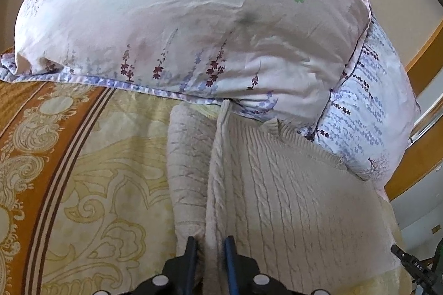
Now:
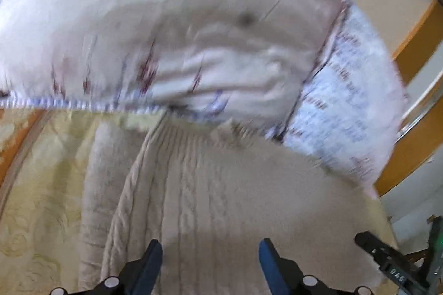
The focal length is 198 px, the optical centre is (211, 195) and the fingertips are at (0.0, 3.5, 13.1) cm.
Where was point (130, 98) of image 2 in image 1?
[196, 88]
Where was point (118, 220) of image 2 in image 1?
[215, 182]
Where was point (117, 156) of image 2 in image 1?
[198, 134]
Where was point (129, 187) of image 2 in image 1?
[218, 158]
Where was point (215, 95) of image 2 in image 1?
[267, 95]
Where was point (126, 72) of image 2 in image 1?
[198, 66]
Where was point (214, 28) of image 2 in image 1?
[273, 39]
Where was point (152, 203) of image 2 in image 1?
[234, 174]
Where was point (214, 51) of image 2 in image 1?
[269, 58]
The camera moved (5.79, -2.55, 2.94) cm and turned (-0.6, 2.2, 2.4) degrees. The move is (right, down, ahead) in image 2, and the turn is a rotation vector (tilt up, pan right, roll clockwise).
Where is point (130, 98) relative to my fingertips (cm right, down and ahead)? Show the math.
In image 1: (196, 88)
Lens distortion: too large to triangulate
Estimated depth ~ 19.0 cm
Right of the camera ~ -9.1 cm
Down from the camera ~ -10.8 cm
From the fingertips = (right, down, depth) - fingertips = (-9.1, -10.8, 19.0) - (0.0, 3.5, 13.1) = (-9.1, -14.3, 5.9) cm
Between the fingers? no
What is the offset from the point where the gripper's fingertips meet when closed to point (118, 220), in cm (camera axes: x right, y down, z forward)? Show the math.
In image 1: (215, 182)
Lens distortion: too large to triangulate
Estimated depth ~ 12.8 cm
Right of the camera ~ -6.6 cm
Down from the camera ~ 1.8 cm
From the fingertips = (right, down, depth) - fingertips = (-6.6, 1.8, 12.8) - (0.0, 3.5, 13.1) = (-6.6, -1.7, -0.3) cm
Between the fingers? no
